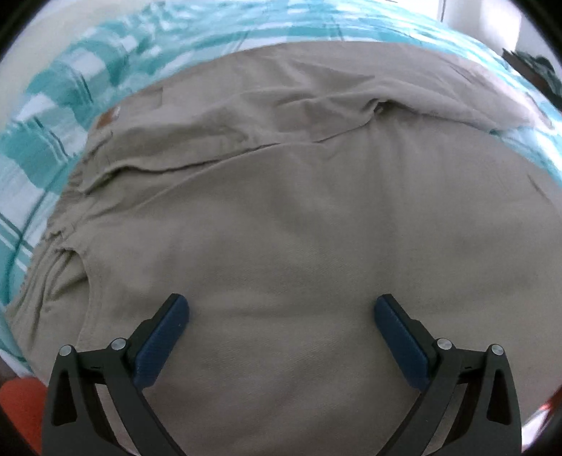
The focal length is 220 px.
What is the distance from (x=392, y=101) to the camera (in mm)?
145

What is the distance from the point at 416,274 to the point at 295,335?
0.210ft

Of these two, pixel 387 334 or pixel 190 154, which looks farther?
pixel 190 154

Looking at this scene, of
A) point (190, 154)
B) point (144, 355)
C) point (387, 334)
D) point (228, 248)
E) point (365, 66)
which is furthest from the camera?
point (365, 66)

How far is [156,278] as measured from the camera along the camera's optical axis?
0.102m

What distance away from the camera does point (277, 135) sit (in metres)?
0.143

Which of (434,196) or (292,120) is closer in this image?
(434,196)

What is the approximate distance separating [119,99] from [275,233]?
1.354 ft

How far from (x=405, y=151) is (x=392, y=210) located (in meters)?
0.055

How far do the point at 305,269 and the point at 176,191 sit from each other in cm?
9.2

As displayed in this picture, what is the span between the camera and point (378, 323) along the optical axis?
8.4 centimetres

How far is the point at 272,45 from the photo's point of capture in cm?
25.0

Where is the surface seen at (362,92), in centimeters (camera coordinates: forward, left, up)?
(14.3, -6.4, 10.7)

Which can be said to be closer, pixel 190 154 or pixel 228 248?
pixel 228 248

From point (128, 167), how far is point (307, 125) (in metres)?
0.143

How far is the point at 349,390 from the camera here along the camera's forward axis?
7.2 cm

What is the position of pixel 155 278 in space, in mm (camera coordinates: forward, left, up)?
(102, 67, -26)

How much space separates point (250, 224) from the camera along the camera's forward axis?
112 mm

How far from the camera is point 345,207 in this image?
11.4 centimetres

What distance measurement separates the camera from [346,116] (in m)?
0.144

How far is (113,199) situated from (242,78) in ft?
0.577

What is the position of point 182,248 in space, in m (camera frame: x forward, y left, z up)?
(0.108, 0.052, -0.010)

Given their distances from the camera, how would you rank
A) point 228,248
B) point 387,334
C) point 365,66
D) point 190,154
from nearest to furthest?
point 387,334 < point 228,248 < point 190,154 < point 365,66
